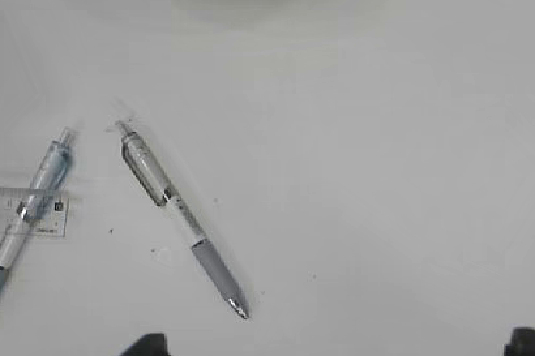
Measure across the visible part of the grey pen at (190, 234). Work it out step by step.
Physical size ≈ 15.2 cm
Endpoints: (116, 123), (246, 319)
Apparent size = √((246 − 116)² + (319 − 123)²) = 235 px
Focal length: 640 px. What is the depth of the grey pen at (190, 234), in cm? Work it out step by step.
Distance = focal length × physical size ÷ apparent size = 640 × 15.2 ÷ 235 = 41.4 cm
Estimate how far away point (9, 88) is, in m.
0.418
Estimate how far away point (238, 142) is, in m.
0.414
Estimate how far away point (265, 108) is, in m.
0.417
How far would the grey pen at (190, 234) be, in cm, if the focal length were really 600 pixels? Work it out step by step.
Distance = focal length × physical size ÷ apparent size = 600 × 15.2 ÷ 235 = 38.8 cm
